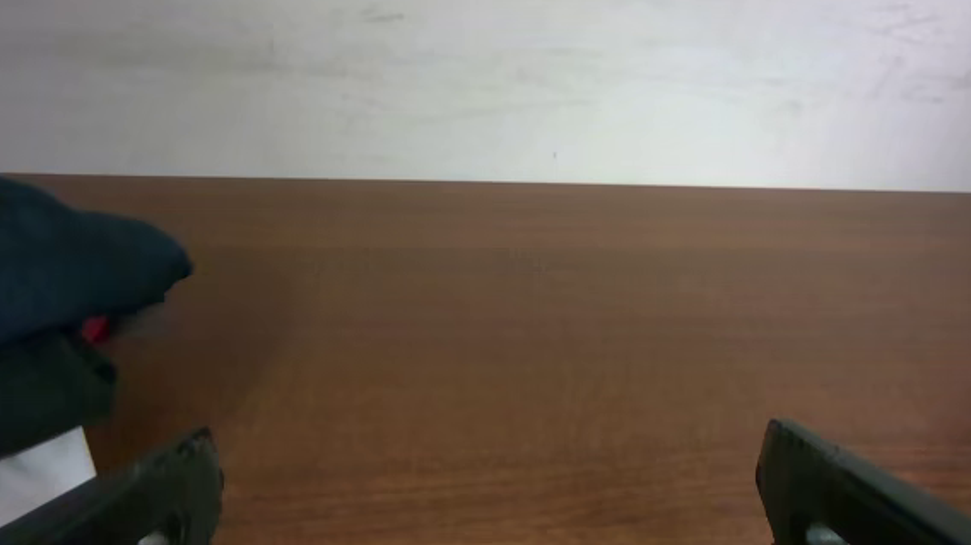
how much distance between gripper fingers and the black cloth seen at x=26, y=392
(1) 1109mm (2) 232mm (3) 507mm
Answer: (2) 232mm
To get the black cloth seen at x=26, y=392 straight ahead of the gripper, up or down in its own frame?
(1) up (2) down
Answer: (2) down
